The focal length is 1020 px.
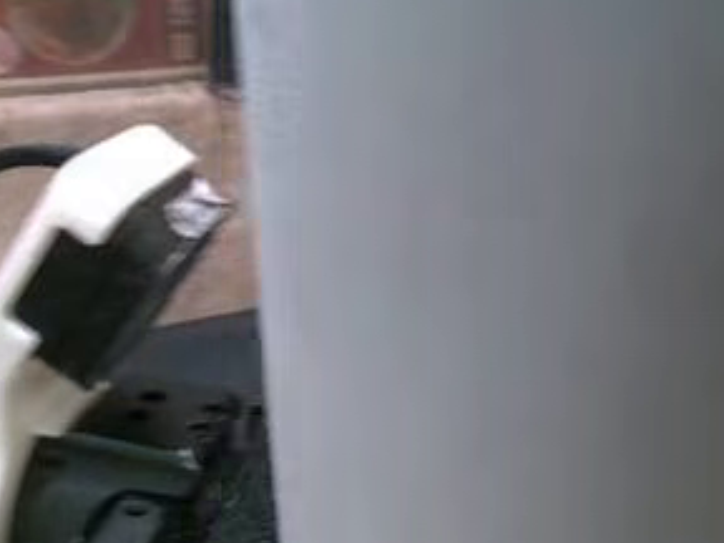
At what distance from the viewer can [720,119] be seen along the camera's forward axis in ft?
0.141

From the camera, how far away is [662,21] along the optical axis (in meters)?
0.043

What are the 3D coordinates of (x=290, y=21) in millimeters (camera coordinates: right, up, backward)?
(-3, 12, -52)

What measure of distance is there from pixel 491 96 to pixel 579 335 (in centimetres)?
1.2

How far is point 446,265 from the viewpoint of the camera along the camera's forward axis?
5.0 cm

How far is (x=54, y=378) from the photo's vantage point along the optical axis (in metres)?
0.206

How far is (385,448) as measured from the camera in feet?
0.183

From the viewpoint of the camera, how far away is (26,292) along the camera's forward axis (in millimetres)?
196

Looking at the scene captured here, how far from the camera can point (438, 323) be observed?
5.1 cm

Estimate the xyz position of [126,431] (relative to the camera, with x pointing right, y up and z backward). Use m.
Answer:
(-0.049, -0.034, -0.217)

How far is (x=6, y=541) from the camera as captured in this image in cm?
20.9

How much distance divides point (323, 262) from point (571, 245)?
0.047 ft

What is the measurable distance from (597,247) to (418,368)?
12 mm

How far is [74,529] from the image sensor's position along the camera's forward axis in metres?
0.205

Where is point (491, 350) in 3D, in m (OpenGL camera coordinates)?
(0.007, -0.004, -0.050)
